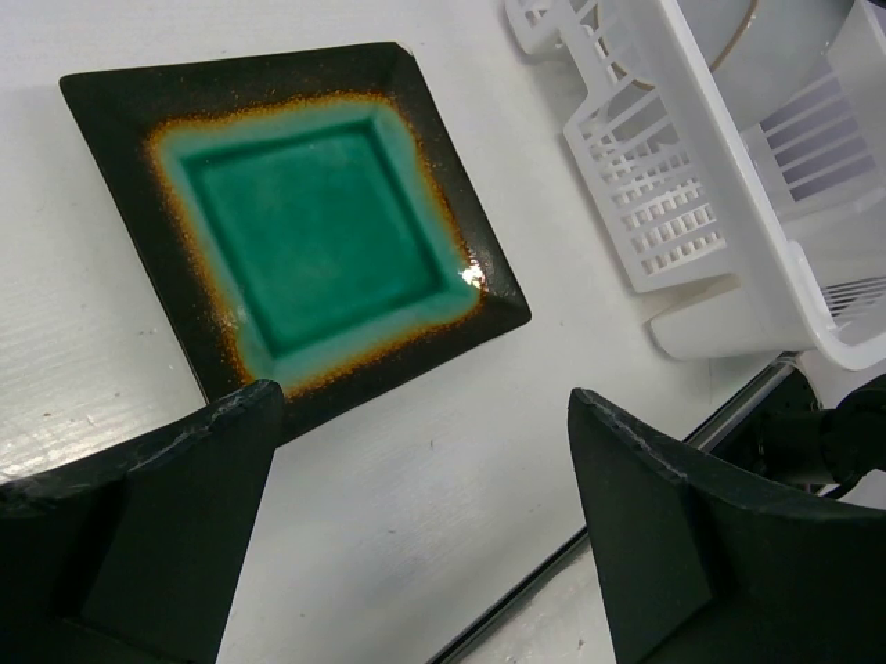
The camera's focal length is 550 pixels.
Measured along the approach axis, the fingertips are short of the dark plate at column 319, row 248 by 158 mm.
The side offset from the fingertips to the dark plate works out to 67 mm to the left.
